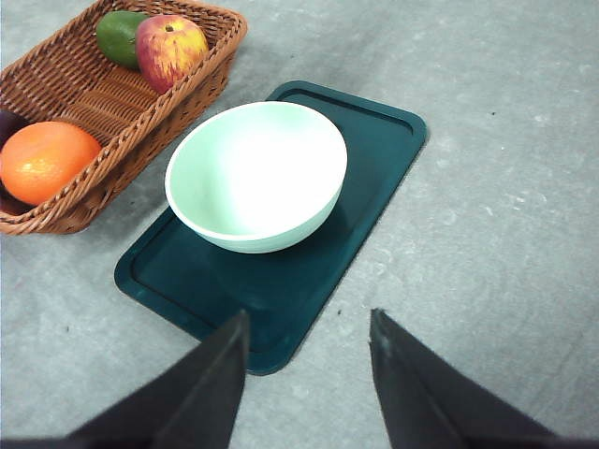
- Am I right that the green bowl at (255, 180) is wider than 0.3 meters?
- No
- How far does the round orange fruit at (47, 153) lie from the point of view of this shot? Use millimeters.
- The camera is 334 millimeters from the round orange fruit at (47, 153).
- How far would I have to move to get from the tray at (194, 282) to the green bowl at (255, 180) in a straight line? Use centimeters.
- About 9.8 centimeters.
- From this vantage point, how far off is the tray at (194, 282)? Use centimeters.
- It's about 32.8 centimeters away.
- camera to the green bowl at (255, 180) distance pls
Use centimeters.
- Approximately 35.7 centimeters.
